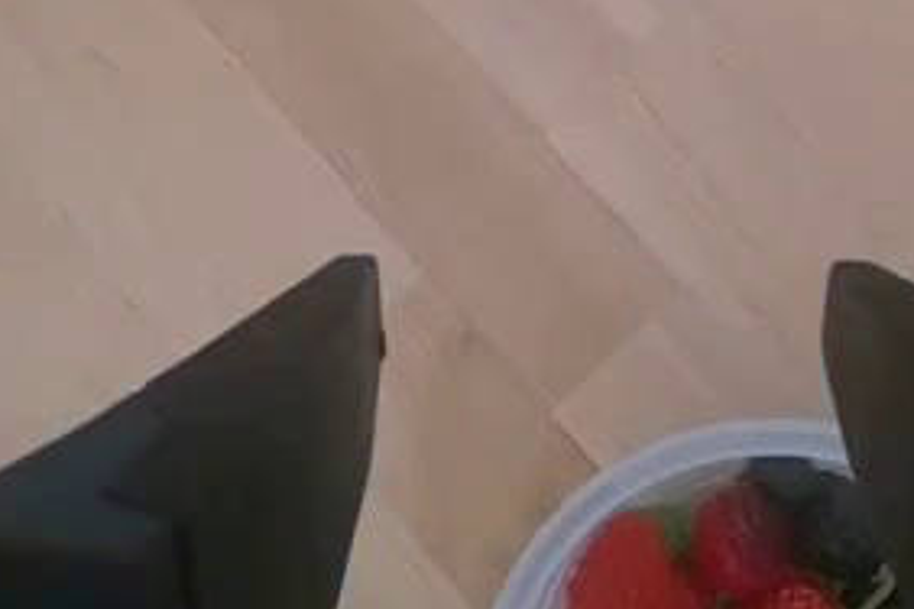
| the red berry seen at 743,523 width across | 21 millimeters |
